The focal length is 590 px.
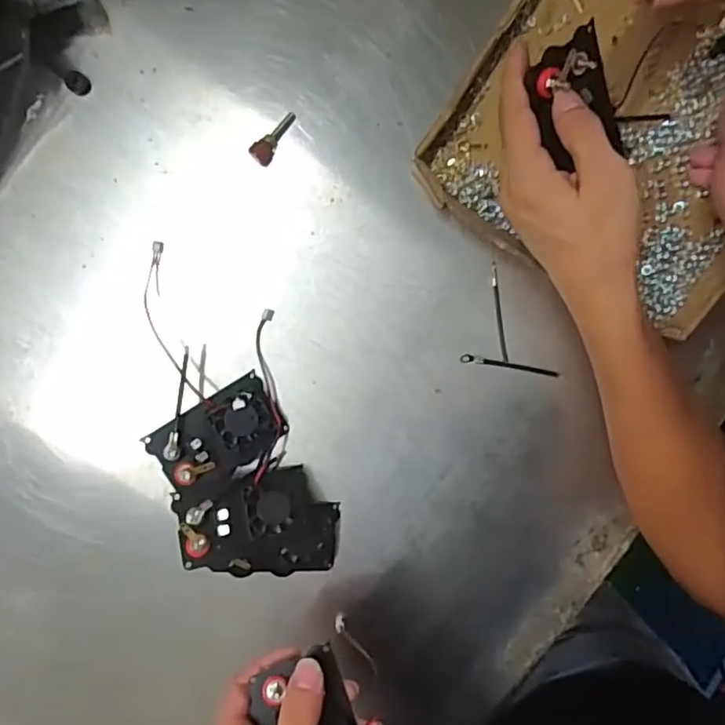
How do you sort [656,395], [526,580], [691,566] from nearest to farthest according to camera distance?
1. [656,395]
2. [691,566]
3. [526,580]

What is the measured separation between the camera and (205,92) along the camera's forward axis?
409 mm

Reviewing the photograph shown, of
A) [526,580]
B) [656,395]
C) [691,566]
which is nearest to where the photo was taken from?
[656,395]

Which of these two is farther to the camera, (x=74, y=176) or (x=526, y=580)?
(x=526, y=580)

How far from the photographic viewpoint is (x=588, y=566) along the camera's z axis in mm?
454

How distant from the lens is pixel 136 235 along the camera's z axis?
1.366 ft

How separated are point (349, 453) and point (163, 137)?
10.32 inches

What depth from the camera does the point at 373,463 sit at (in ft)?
1.467

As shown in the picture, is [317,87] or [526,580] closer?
[317,87]

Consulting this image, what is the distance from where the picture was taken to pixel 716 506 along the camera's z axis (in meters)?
0.387

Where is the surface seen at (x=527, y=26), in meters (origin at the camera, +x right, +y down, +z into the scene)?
(0.114, -0.232, 0.407)

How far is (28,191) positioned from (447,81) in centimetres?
29.9

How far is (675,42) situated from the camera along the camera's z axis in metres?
0.407

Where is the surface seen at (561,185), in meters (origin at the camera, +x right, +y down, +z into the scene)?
(0.110, -0.098, 0.325)

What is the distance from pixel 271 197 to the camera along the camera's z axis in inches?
16.58

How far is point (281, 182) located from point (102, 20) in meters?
0.159

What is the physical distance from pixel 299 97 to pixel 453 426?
0.857 ft

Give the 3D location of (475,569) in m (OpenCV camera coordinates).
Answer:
(0.087, 0.160, 0.457)

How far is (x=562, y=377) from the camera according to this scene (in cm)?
43.9

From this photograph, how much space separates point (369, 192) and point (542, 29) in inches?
6.45

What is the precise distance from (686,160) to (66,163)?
1.422 feet

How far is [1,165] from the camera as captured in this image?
1.302ft

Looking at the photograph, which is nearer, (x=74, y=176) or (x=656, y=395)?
(x=656, y=395)
